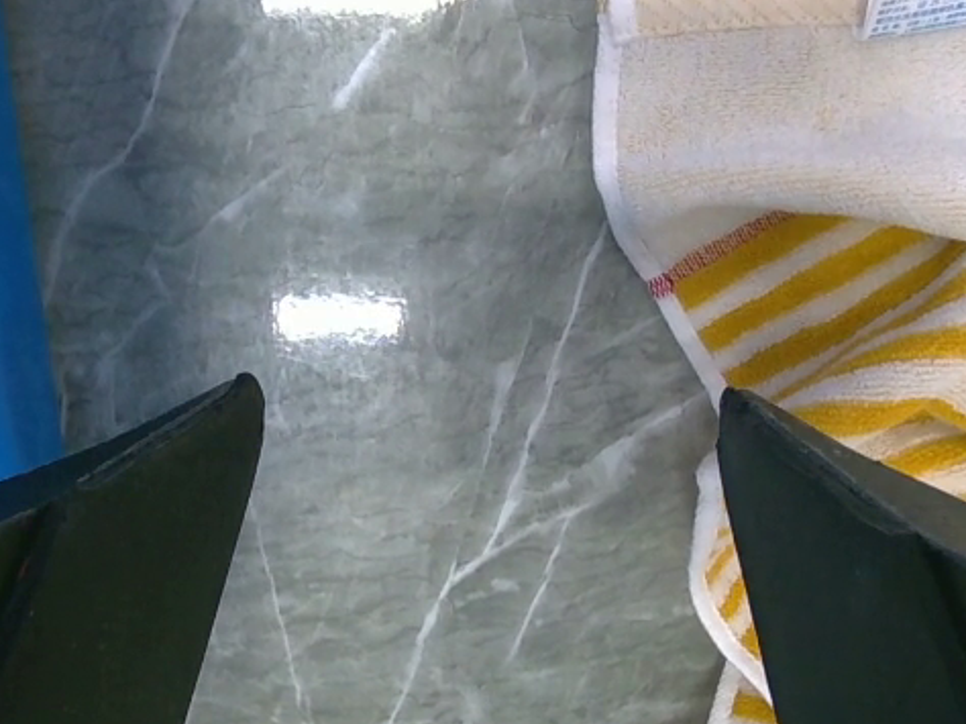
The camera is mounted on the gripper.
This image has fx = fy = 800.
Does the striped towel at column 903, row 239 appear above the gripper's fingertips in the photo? Yes.
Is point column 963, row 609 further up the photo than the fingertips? No.
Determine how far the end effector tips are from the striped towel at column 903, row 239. I'd put it at 13.0 cm.
